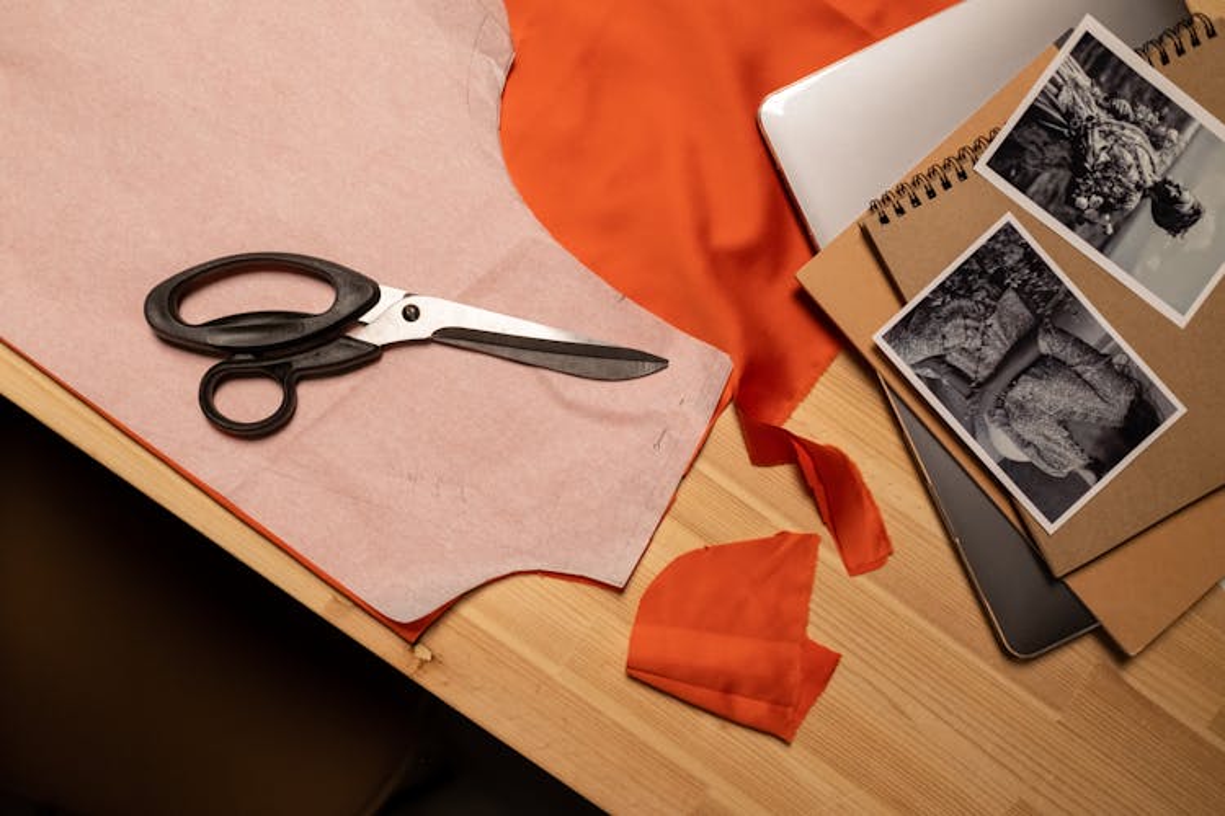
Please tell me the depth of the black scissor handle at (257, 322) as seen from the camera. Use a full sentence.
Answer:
From the viewpoint of this photo, the black scissor handle at (257, 322) is 759 mm away.
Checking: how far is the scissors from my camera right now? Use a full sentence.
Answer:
In this image, the depth of the scissors is roughly 770 mm.
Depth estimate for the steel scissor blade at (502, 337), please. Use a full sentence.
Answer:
Looking through the camera, the steel scissor blade at (502, 337) is about 780 mm away.
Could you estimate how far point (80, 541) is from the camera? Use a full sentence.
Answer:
Judging by eye, point (80, 541) is 879 mm from the camera.
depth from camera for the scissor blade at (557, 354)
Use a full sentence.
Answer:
The scissor blade at (557, 354) has a depth from the camera of 783 mm.
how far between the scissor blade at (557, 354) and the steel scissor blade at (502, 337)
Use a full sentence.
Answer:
Between the scissor blade at (557, 354) and the steel scissor blade at (502, 337), the distance is 30 mm.
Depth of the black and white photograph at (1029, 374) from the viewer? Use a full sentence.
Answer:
The estimated depth of the black and white photograph at (1029, 374) from the camera is 788 mm.
